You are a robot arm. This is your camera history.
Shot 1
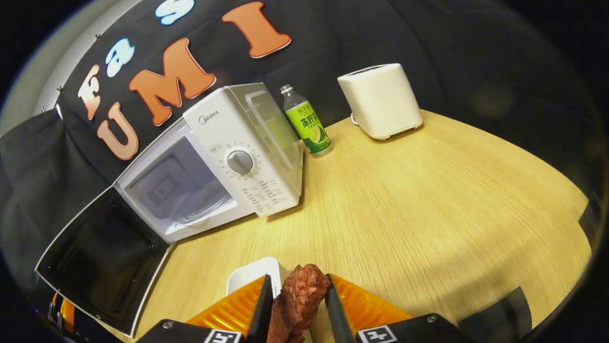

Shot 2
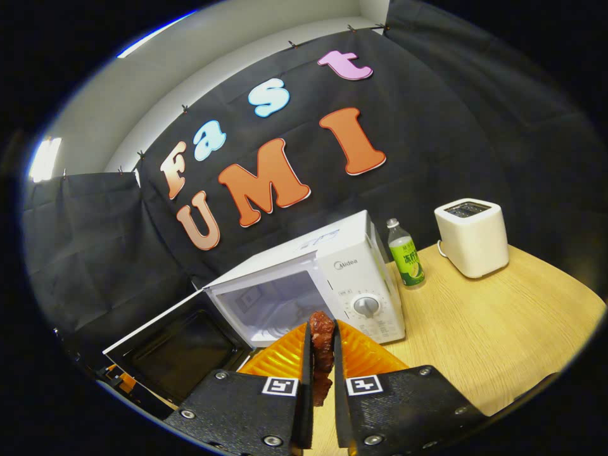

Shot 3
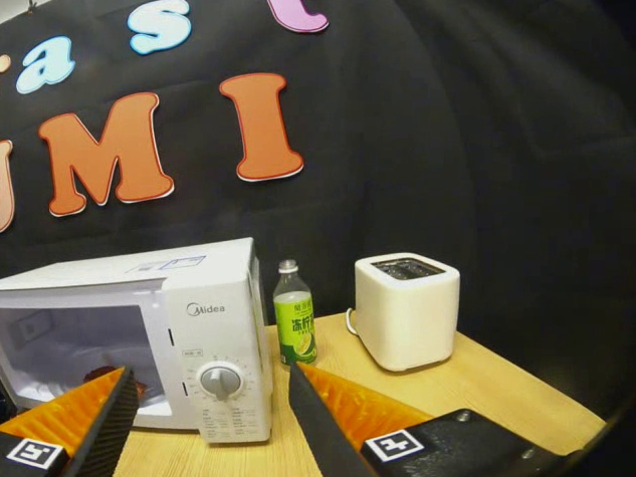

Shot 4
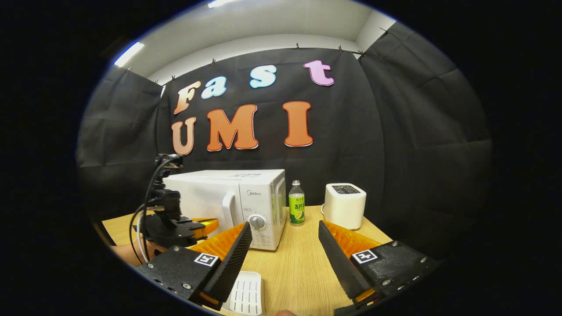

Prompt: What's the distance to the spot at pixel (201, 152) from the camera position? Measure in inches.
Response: Roughly 33 inches.

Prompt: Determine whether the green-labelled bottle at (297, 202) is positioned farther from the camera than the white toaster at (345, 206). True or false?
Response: true

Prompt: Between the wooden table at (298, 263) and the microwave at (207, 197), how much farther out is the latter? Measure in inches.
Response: By about 3 inches.

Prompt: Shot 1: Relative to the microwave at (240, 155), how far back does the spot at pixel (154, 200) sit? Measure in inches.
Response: The gap is 6 inches.

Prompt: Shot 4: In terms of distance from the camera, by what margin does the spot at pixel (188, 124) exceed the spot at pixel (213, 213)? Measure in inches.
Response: That's about 20 inches.

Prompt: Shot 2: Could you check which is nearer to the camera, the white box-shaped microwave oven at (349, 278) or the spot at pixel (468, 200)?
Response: The white box-shaped microwave oven at (349, 278), it seems.

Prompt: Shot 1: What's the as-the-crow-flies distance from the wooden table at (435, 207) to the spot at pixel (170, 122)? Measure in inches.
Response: I get 36 inches.

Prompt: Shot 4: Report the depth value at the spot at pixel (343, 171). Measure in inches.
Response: It's 29 inches away.

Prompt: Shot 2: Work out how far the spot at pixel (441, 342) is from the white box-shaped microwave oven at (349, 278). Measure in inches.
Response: Roughly 9 inches in a straight line.

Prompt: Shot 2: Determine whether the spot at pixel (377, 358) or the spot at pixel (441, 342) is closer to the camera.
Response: That would be the spot at pixel (377, 358).

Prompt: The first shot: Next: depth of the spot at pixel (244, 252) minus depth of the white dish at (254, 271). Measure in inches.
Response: The spot at pixel (244, 252) is farther by 5 inches.

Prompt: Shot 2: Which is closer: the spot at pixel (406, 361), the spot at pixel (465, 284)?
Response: The spot at pixel (406, 361) is closer to the camera.

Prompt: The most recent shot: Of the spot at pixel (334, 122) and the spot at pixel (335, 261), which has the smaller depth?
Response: The nearer one is the spot at pixel (335, 261).

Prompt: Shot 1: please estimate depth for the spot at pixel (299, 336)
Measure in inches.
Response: I'd say 3 inches.

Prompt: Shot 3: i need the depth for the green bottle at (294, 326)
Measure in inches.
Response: The camera is 19 inches from the green bottle at (294, 326).

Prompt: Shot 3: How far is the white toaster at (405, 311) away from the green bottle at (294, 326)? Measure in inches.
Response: Somewhere around 7 inches.

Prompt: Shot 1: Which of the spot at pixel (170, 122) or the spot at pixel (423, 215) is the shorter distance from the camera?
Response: Looks like the spot at pixel (423, 215).

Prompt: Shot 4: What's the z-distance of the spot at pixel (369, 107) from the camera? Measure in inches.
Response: 27 inches.

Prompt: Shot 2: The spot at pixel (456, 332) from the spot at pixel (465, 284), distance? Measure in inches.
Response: Best guess: 7 inches.

